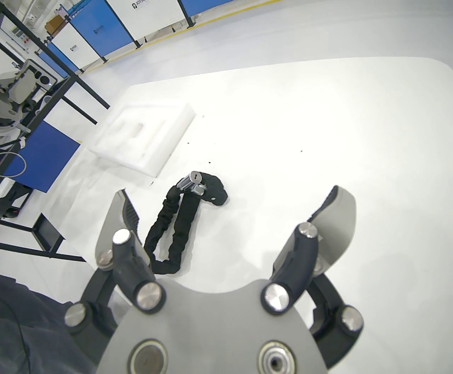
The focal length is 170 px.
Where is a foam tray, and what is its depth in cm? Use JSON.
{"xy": [148, 136], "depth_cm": 42.8}
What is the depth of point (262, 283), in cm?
6.2
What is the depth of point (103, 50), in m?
3.835
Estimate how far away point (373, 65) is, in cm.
30.3
